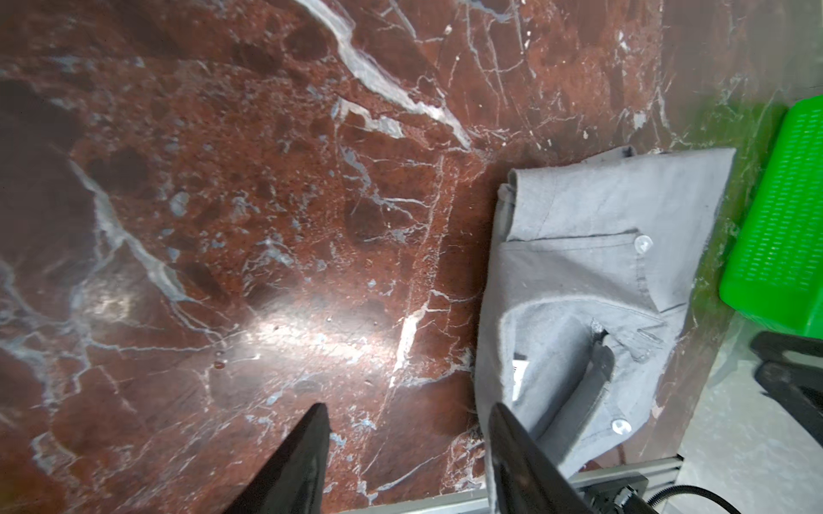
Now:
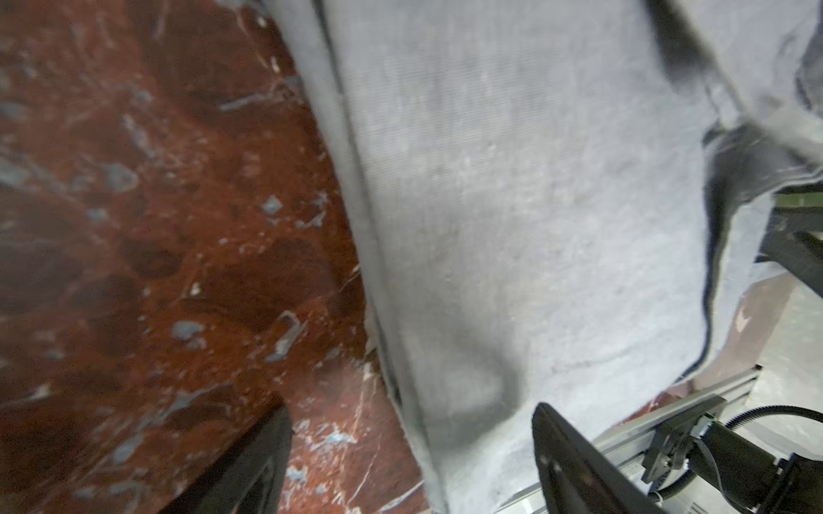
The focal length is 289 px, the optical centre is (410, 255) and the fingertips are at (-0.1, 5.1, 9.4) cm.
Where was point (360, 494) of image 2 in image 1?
[369, 470]
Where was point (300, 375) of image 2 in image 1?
[359, 375]
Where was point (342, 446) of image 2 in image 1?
[368, 430]
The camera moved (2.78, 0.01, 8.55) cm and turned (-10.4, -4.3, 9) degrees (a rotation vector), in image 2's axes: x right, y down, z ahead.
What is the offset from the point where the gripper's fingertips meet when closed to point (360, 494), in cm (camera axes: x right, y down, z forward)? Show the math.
In image 1: (369, 470)
Lens distortion: small
Without the rotation = (369, 470) rotated by (10.4, 4.3, -9) degrees = (421, 399)
Disparity in y = 399 − 494 = -95 px
Pixels from centre = 399 − 255 = 144 px
Depth = (focal length × move down − pixels from centre × move ahead) ÷ disparity = (289 × 0.01 − 144 × 8.55) ÷ (-95) = (2.89 − 1231.2) ÷ (-95) = -1228.31 ÷ (-95) = 12.9 cm
Right of the camera ≈ -2.2 cm
Down from the camera ≈ 10.0 cm
From the fingertips = (right, down, depth) − fingertips = (-2.2, 10.0, 12.9) − (-0.1, 5.1, 9.4) = (-2.1, 4.9, 3.5) cm
Would the fingertips close on that exact spot? no
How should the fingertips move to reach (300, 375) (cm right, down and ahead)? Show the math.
In image 1: (359, 375)
Lens distortion: small
Without the rotation = (359, 375) rotated by (10.4, 4.3, -9) degrees = (397, 321)
Disparity in x = 397 − 300 = 97 px
Pixels from centre = 397 − 410 = -13 px
Depth = (focal length × move right − pixels from centre × move ahead) ÷ disparity = (289 × 2.78 − (-13) × 8.55) ÷ 97 = (803.42 − (-111.15)) ÷ 97 = 914.57 ÷ 97 = 9.4 cm
Right of the camera ≈ -3.6 cm
Down from the camera ≈ 3.6 cm
From the fingertips = (right, down, depth) − fingertips = (-3.6, 3.6, 9.4) − (-0.1, 5.1, 9.4) = (-3.5, -1.5, 0.0) cm
Would the fingertips close on that exact spot? maybe
